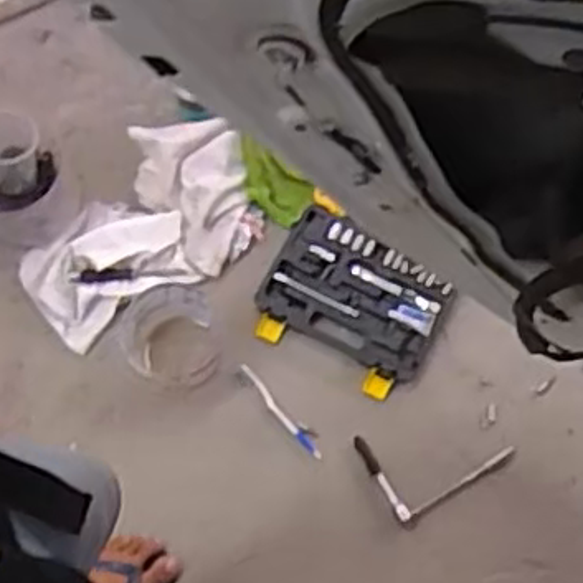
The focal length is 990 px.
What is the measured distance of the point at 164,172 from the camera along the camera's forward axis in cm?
159.8

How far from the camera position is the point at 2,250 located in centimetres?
159.7

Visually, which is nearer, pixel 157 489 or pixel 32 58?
pixel 157 489

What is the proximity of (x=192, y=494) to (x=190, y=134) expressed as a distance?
557mm

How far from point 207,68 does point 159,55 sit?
0.105 feet

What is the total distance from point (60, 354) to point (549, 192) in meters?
0.887

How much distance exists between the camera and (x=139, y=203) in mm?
1608

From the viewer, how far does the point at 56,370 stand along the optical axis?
1.544m

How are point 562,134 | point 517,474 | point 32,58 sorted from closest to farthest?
point 562,134
point 517,474
point 32,58

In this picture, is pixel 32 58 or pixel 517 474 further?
pixel 32 58

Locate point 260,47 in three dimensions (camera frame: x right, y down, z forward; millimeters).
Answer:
(-18, -143, 584)

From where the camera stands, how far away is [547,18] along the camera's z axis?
496mm

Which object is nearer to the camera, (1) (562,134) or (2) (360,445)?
(1) (562,134)

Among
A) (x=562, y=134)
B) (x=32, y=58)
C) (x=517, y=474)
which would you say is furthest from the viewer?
(x=32, y=58)

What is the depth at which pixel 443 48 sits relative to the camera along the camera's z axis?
0.560 m

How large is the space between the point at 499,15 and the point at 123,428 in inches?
44.25

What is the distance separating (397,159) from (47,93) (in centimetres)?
123.7

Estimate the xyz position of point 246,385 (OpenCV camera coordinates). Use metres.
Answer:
(-0.067, 0.143, 1.515)

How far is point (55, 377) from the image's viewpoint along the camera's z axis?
5.049ft

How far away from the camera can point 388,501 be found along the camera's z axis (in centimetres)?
144.8

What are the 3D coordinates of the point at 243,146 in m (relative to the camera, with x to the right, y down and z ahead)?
(-0.076, -0.233, 1.602)

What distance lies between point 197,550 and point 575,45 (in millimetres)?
1102

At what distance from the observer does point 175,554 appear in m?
1.452
